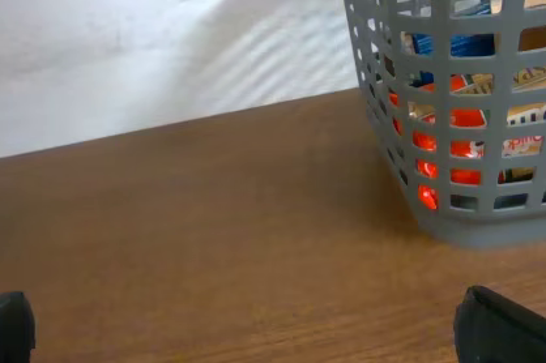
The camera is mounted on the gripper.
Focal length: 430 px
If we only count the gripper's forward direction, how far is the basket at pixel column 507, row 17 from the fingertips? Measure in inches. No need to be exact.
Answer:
6 inches
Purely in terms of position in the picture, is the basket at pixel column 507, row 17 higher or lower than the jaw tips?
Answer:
higher
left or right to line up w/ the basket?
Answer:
right
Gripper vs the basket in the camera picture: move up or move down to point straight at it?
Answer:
up
